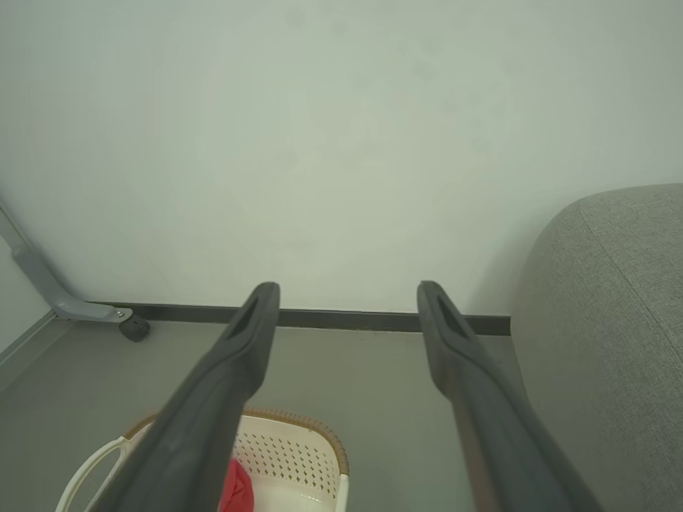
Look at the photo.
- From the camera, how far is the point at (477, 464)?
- Looks like 6.1 centimetres.
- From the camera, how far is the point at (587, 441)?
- Looks like 25.9 centimetres.
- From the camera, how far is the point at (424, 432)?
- Looks like 50.3 centimetres.
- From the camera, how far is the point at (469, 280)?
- Looks like 57.5 centimetres.
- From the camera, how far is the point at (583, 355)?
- Looks like 28.5 centimetres.
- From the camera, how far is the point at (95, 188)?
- Looks like 65.8 centimetres.
